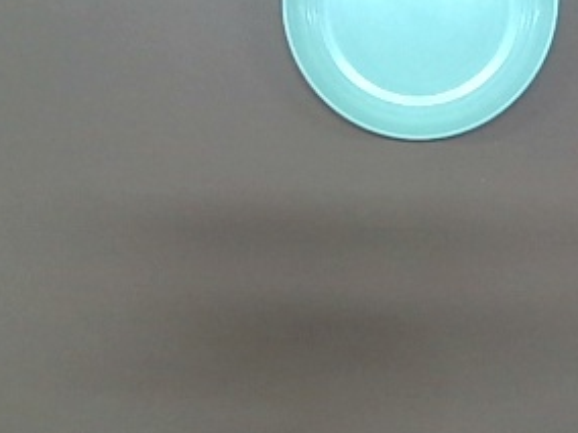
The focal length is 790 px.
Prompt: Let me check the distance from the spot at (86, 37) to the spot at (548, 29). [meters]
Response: roughly 0.343 meters

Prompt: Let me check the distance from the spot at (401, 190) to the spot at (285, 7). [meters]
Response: roughly 0.165 meters

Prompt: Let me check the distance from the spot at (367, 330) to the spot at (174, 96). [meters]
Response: roughly 0.238 meters

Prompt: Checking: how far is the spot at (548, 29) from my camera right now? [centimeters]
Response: roughly 54.2 centimeters

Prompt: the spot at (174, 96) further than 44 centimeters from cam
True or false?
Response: true

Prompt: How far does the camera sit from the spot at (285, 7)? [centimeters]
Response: roughly 55.7 centimeters

